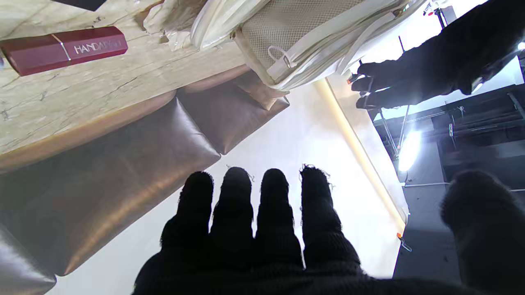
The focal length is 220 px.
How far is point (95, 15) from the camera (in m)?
0.180
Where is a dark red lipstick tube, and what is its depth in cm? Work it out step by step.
Position in the image: (62, 49)
Opposite edges: (62, 32), (66, 66)
Span in pixels = √((66 - 62)² + (66 - 32)²) = 34 px
True span ≈ 2.6 cm
Depth = focal length × true span / span in pixels = 220 × 2.6 / 34 = 16.8 cm
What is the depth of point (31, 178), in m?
0.379
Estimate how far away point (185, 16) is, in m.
0.256
